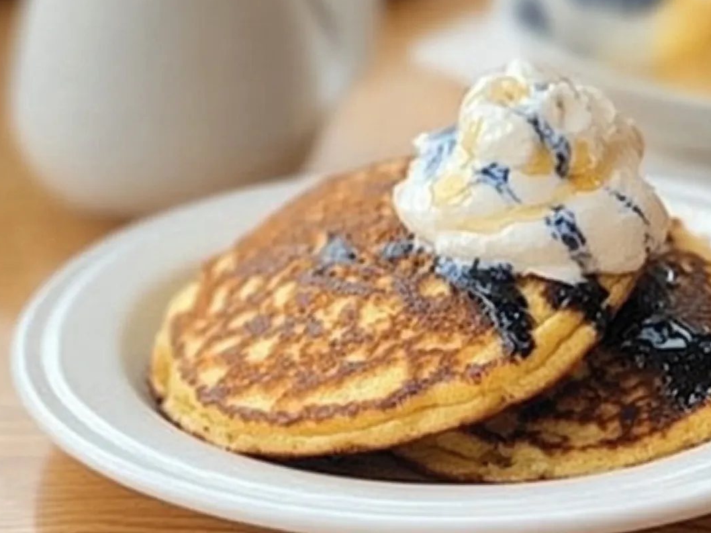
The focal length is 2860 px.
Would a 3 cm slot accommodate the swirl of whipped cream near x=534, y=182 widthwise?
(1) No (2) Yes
1
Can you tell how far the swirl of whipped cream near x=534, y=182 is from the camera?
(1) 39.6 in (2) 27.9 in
2
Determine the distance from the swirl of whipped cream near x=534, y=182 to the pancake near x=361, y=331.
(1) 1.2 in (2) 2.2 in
2
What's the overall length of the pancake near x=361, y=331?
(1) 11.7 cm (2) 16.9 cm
1
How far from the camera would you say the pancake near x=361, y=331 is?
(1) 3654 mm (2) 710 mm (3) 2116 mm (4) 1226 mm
2
